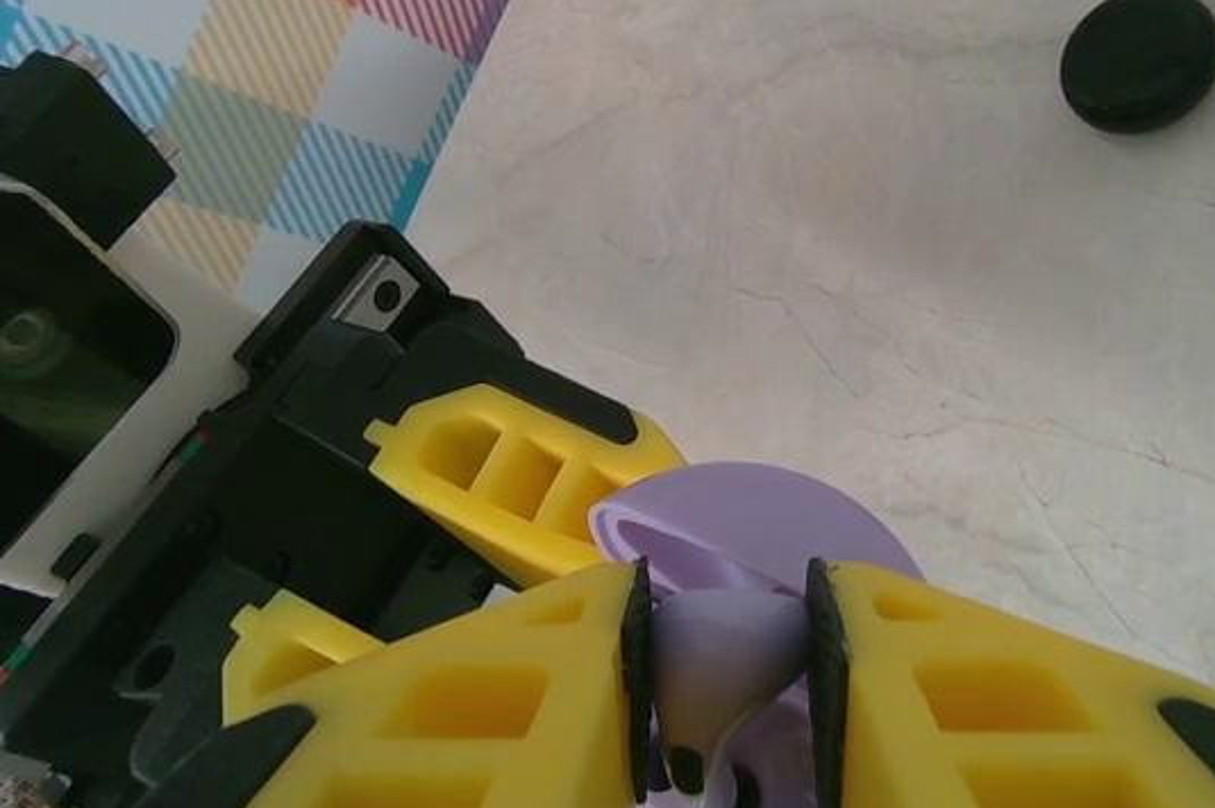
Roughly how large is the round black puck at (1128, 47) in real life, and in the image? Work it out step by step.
True span ≈ 4.6 cm
Edge pixels: (1092, 11), (1190, 109)
Apparent span = √((1190 − 1092)² + (109 − 11)²) = 139 px
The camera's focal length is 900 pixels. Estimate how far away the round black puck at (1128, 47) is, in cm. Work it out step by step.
Distance from the camera = focal length × true span / apparent span = 900 × 4.6 / 139 = 29.8 cm
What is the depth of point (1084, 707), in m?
0.06
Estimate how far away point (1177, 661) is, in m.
0.25
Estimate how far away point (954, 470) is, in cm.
31.0
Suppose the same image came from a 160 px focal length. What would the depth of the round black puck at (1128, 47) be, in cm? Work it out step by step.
Distance from the camera = focal length × true span / apparent span = 160 × 4.6 / 139 = 5.3 cm
